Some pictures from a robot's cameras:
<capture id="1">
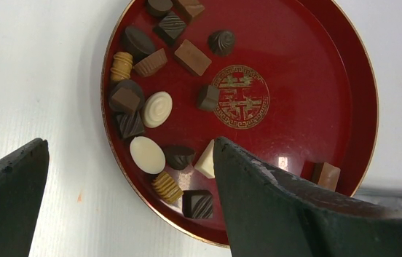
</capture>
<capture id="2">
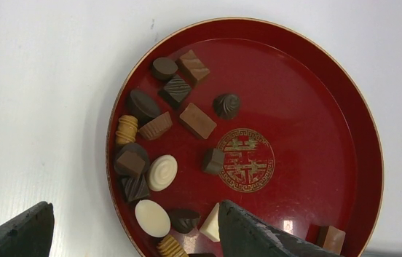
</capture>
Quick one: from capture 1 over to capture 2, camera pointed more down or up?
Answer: up
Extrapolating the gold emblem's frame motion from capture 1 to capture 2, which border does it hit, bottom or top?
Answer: bottom
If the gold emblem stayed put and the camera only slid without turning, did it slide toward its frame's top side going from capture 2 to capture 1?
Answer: no
